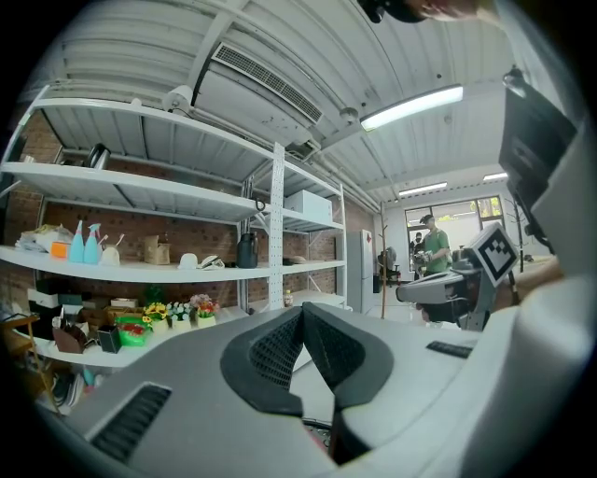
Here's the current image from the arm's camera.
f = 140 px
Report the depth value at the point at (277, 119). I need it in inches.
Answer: 49.4 in.
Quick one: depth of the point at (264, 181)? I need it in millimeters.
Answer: 1399 mm.
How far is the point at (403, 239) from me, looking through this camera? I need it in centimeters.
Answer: 434.9 cm.
